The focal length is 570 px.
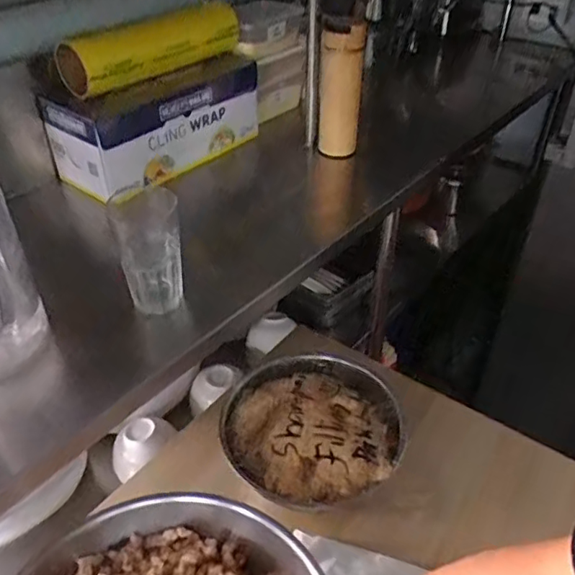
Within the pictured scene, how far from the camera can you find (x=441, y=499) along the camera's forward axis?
2.158 ft

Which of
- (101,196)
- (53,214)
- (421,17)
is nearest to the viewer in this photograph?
(101,196)

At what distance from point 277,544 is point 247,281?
587mm

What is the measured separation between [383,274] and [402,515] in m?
0.599

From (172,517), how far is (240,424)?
133mm

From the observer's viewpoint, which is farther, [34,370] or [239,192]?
[239,192]

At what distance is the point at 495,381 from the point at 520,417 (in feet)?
0.469

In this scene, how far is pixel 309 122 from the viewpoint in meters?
1.023

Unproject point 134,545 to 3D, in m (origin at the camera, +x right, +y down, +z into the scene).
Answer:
(-0.153, 0.258, 0.567)

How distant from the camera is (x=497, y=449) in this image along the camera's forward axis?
704mm

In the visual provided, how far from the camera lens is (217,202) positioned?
1.025 meters

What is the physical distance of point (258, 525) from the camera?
55.3 cm

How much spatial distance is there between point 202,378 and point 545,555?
68.3 cm

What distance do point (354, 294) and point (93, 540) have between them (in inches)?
26.87

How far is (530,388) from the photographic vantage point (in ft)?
4.499

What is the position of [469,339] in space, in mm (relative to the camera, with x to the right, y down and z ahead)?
(424, 120, 1317)

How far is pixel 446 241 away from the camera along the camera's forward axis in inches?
63.81

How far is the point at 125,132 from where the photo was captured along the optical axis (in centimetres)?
89.5

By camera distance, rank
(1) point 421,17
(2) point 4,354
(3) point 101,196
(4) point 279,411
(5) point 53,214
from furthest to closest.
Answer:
(1) point 421,17 → (5) point 53,214 → (3) point 101,196 → (4) point 279,411 → (2) point 4,354

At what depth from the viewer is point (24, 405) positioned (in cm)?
64.1

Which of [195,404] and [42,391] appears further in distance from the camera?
[195,404]

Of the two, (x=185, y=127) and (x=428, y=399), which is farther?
(x=185, y=127)

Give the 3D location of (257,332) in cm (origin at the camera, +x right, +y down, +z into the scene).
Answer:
(-5.7, 8.5, 107.0)
